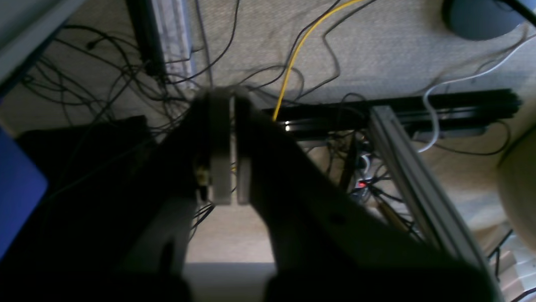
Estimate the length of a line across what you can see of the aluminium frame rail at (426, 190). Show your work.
Actual size ≈ 7.8 cm
Opposite edges: (406, 203), (438, 183)
Size in pixels = √((438 − 406)² + (203 − 183)²) = 38 px
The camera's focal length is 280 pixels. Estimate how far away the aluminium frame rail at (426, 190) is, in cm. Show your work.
Depth = focal length × actual size ÷ size in pixels = 280 × 7.8 ÷ 38 = 57.5 cm
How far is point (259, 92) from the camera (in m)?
0.773
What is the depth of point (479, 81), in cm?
73.8
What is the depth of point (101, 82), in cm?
74.5
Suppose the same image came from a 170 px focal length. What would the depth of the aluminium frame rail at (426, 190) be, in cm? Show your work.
Depth = focal length × actual size ÷ size in pixels = 170 × 7.8 ÷ 38 = 34.9 cm
